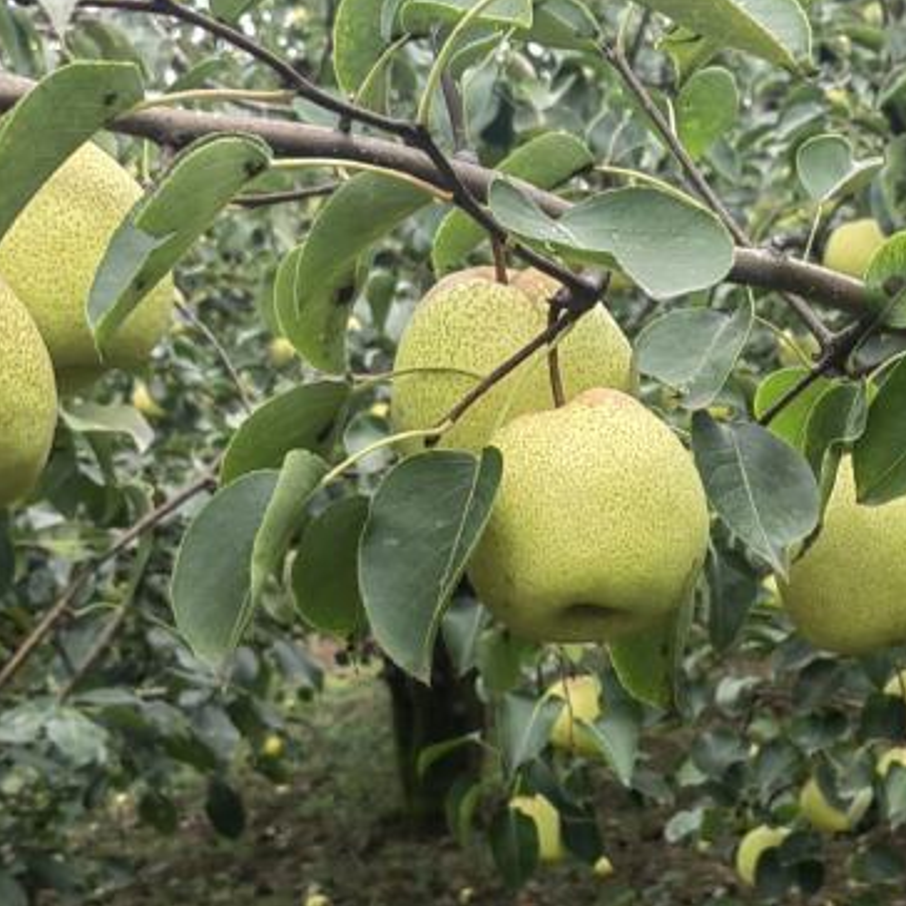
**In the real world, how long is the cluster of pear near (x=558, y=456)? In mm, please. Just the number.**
130

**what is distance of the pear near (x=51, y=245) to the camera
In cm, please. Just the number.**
69.2

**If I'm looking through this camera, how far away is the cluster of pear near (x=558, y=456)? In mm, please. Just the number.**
693

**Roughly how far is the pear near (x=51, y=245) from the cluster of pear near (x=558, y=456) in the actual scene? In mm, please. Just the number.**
172

